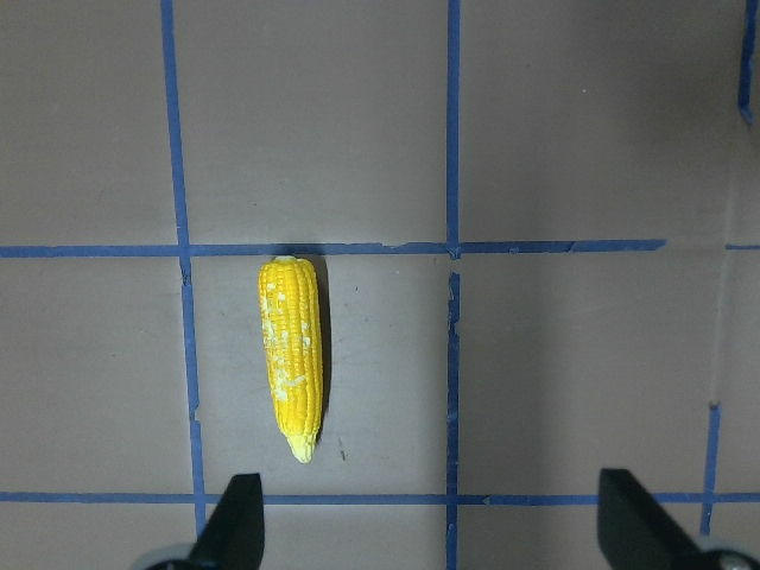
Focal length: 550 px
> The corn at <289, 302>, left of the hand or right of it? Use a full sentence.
To bring the tool in line with the corn at <289, 302>, nudge it left.
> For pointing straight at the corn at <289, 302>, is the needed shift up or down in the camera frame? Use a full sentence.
In the camera picture, the vertical way to aim at the corn at <289, 302> is up.
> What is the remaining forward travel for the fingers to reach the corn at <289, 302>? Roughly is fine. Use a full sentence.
The approach-axis offset between the TCP and the corn at <289, 302> is 11 in.
